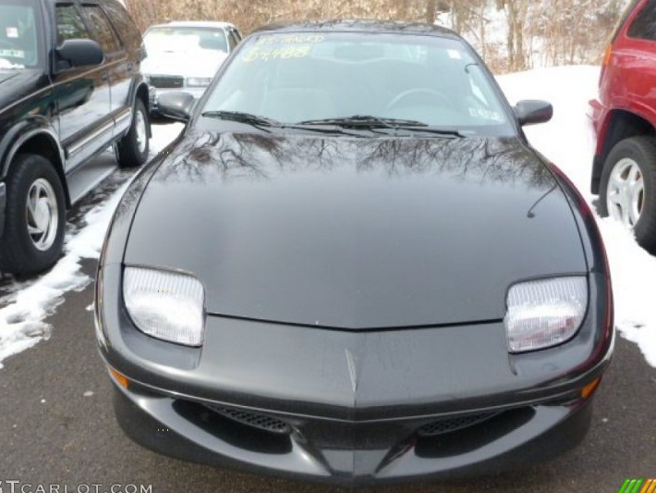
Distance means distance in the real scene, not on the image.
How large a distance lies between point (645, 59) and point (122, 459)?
13.0 feet

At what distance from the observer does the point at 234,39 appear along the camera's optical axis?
10.3m

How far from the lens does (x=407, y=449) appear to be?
5.59 feet

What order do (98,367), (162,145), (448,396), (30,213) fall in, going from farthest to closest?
(162,145), (30,213), (98,367), (448,396)

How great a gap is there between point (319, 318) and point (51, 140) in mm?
2932

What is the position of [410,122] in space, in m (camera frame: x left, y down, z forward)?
(-0.42, -0.62, 2.87)

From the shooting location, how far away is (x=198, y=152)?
2.61 m

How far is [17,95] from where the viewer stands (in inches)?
135

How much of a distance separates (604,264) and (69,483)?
81.7 inches

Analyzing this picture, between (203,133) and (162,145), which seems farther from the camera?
(162,145)

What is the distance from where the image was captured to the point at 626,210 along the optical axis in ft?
13.7

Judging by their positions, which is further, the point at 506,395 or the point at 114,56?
the point at 114,56

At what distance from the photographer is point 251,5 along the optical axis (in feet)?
66.5

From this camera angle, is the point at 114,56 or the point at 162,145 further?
the point at 162,145

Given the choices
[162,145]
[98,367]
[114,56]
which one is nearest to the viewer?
[98,367]

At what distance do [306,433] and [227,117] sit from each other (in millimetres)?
1794

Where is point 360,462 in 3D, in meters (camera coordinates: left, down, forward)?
(-0.10, 0.63, 1.67)

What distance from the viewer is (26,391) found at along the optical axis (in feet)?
8.62

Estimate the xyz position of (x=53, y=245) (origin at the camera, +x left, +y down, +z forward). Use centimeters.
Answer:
(182, -1, 385)

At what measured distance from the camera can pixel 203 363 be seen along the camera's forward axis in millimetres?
1706

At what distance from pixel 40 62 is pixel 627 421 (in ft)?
13.3

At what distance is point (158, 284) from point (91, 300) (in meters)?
1.79

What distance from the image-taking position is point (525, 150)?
269cm
